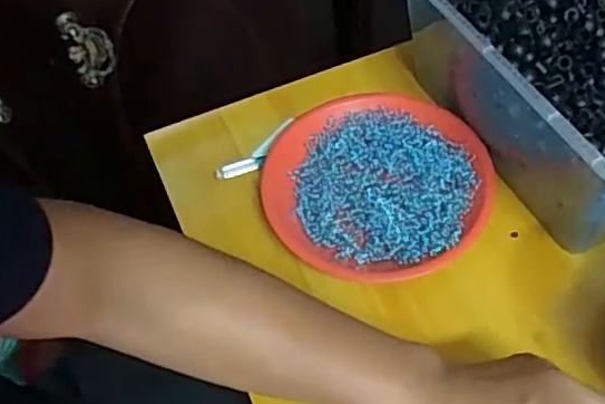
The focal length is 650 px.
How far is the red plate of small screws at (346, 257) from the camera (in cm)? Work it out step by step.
Edges: (258, 187), (496, 187)
Real size ≈ 20.7 cm
Size in the image = 496 - 258 = 238 px
Depth = focal length · real size / size in the image = 650 · 20.7 / 238 = 56.5 cm
